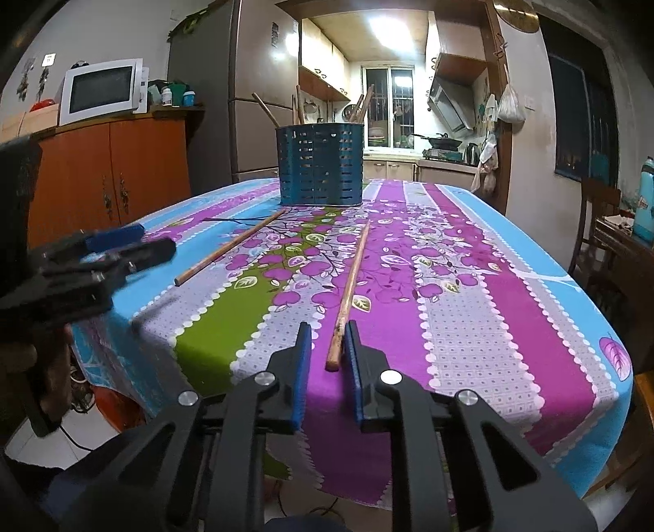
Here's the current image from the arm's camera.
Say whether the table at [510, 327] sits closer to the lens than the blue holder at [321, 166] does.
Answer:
yes
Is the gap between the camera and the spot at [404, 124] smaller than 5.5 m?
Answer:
yes
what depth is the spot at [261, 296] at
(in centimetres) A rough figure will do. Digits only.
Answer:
17
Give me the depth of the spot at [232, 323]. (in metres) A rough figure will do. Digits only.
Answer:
0.14
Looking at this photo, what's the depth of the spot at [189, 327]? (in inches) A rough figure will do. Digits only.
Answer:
5
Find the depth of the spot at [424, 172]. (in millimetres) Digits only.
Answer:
1551
